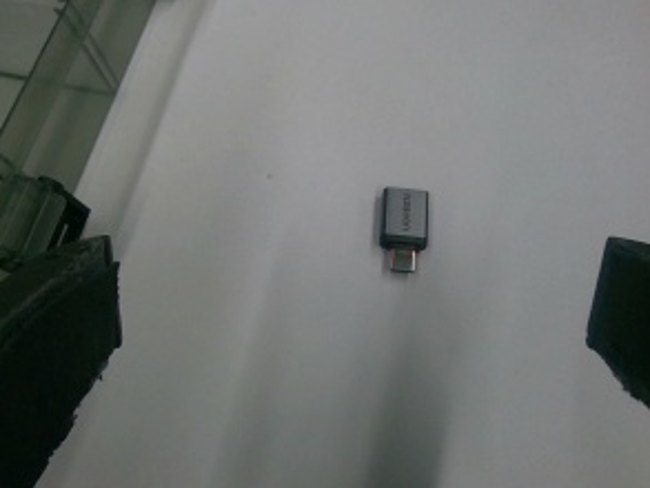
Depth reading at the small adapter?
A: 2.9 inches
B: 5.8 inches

B

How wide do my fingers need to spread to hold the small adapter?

0.5 inches

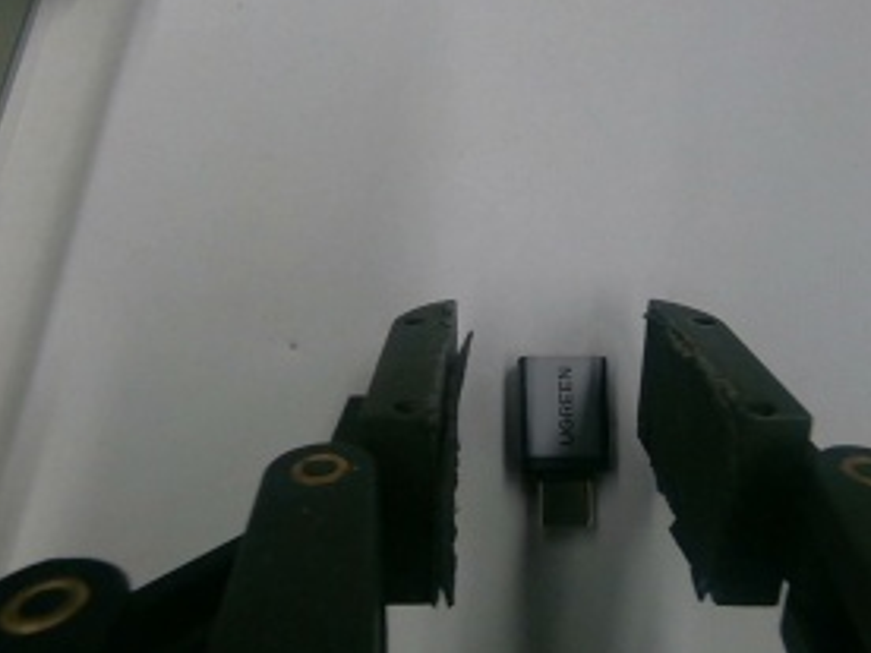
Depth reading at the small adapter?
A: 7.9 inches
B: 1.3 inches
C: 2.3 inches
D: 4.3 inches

D

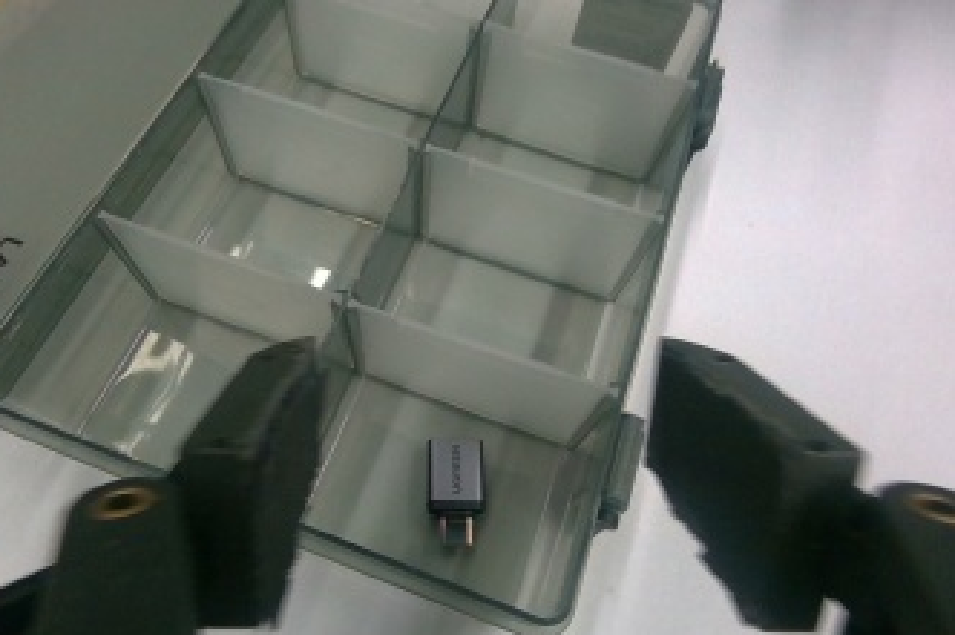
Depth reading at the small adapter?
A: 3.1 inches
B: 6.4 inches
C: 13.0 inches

B

